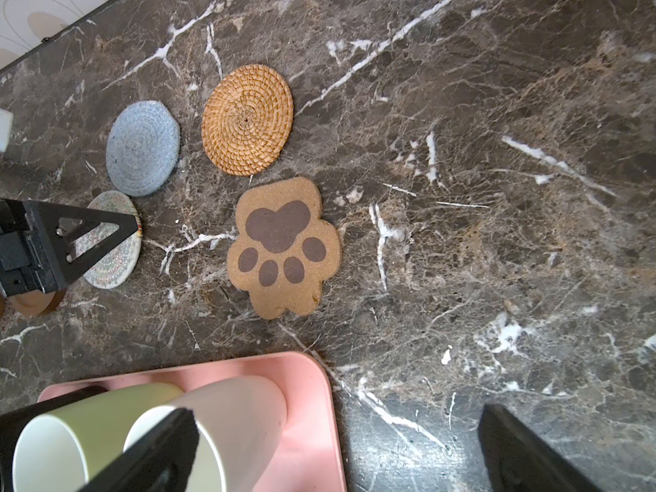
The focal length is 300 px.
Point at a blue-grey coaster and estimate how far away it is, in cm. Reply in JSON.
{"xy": [143, 141], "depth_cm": 33.9}
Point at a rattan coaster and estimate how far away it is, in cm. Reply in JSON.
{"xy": [246, 125], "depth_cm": 29.9}
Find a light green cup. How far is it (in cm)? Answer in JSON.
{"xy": [46, 473], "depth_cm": 23.5}
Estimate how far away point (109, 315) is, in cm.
34.7
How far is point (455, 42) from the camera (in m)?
0.246
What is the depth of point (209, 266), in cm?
30.9
